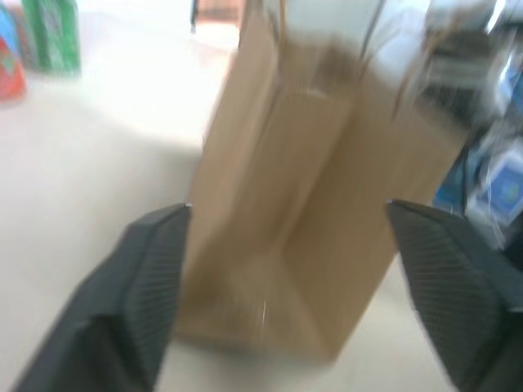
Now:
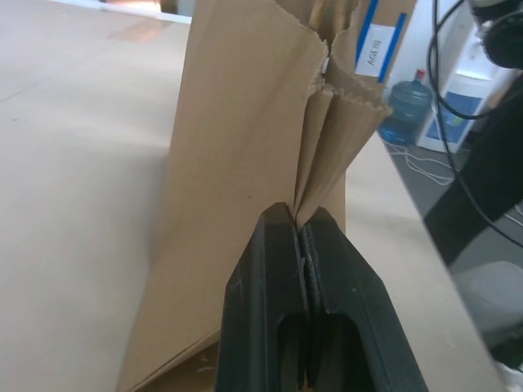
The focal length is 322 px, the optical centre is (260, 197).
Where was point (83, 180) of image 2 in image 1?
[168, 191]
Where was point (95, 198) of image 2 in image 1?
hidden
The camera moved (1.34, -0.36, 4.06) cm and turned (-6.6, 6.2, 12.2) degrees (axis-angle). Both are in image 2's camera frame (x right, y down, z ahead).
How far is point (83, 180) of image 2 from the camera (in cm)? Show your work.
Same point in image 1: (168, 191)
Lens distortion: small
With the camera's turn undone = (168, 191) rotated by (6.6, -6.2, -12.2) degrees = (125, 177)
Parallax in x = 125 - 83 = 42 px
Pixels from centre = 125 - 260 = -135 px
Depth = (focal length * move right - pixels from centre * move ahead) / parallax = (322 * 1.34 - (-135) * 4.06) / 42 = (431.48 - (-548.1)) / 42 = 979.58 / 42 = 23.3 cm
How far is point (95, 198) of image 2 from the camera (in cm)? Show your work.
Same point in image 1: hidden, so can't triangulate
Estimated depth ≈ 21.3 cm
